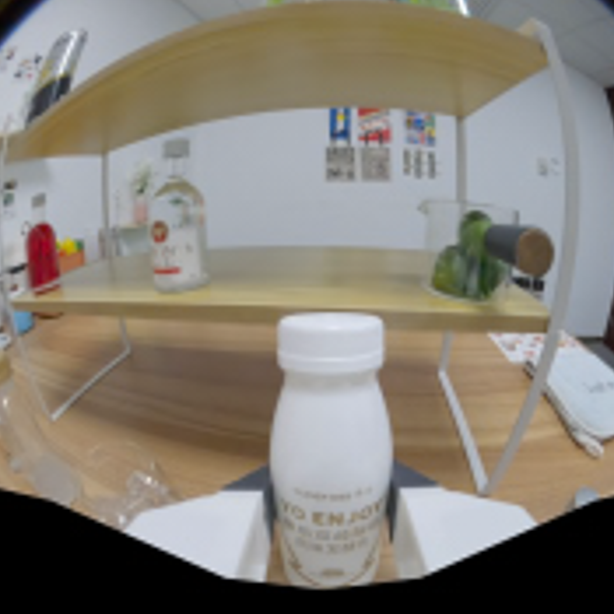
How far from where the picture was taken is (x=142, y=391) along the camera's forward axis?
13.51 inches

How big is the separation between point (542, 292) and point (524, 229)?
24.25 inches

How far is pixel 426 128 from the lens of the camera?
161.6cm

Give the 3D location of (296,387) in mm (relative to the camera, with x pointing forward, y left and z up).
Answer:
(90, 3, -24)

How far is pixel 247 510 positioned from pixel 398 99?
13.00 inches

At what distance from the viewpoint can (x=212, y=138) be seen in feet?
6.084

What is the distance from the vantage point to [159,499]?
132mm

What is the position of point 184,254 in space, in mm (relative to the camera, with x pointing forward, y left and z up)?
(174, 75, 32)

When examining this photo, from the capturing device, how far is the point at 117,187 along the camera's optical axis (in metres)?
1.220

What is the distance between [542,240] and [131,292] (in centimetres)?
23.5

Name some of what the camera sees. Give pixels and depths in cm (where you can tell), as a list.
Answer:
- white plastic bottle [331, 447]: 8.4 cm
- glass jar [177, 236]
- two-tier wooden shelf [299, 292]: 17.3 cm
- wooden counter [194, 384]: 36.4 cm

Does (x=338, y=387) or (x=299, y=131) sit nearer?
(x=338, y=387)

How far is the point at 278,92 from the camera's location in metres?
0.233

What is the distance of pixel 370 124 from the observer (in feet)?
5.497

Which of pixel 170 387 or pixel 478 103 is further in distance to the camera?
pixel 170 387

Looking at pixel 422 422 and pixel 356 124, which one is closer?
pixel 422 422

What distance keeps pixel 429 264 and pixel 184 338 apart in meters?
0.440

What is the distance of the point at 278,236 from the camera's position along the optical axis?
2030 millimetres
